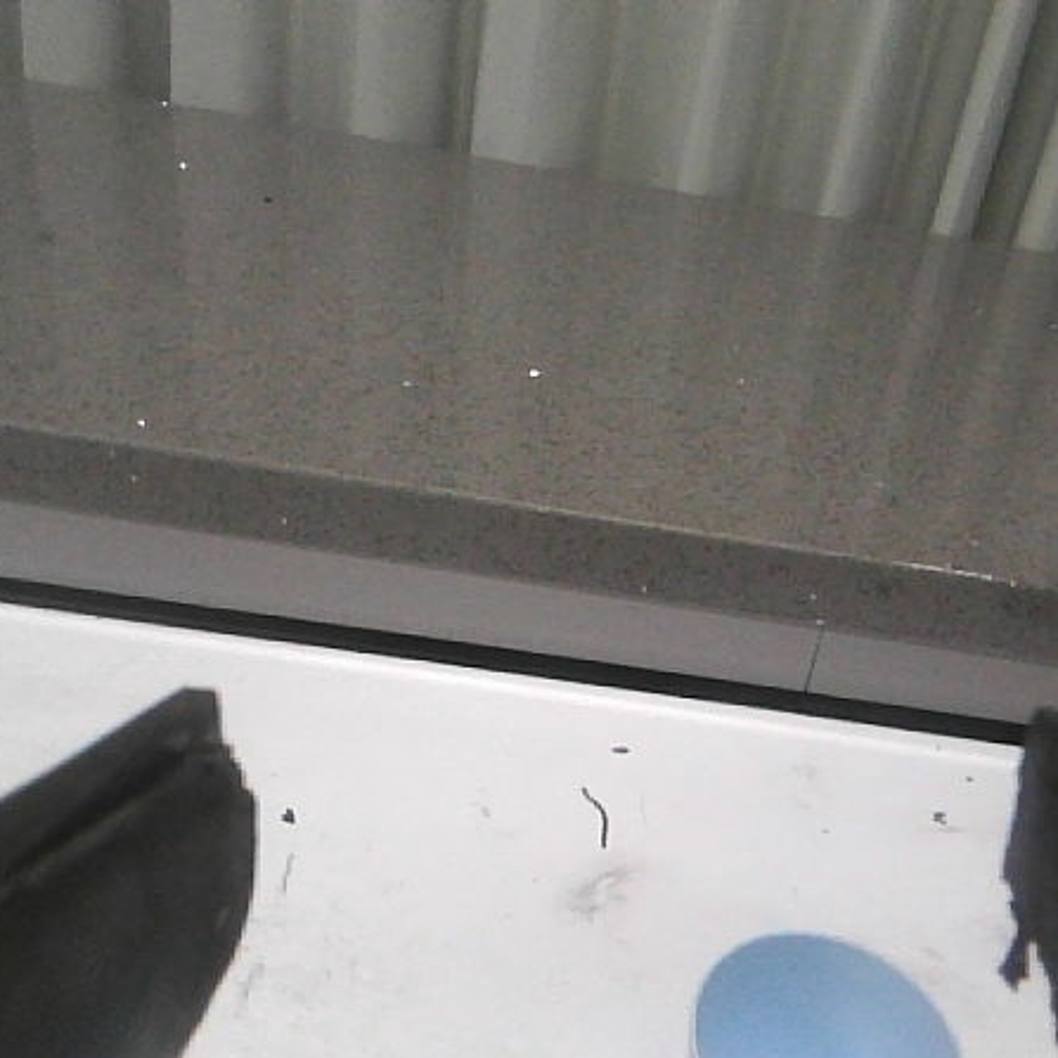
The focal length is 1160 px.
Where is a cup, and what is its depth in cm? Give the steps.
Position in the image: (813, 1042)
Edges: (692, 1034), (950, 1034)
Size in pixels = 950 − 692 = 258 px
Physical size ≈ 7.2 cm
Depth = focal length × physical size / size in pixels = 1160 × 7.2 / 258 = 32.4 cm
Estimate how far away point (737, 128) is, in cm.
105.2
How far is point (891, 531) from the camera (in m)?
0.55
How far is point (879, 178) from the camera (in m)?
1.07
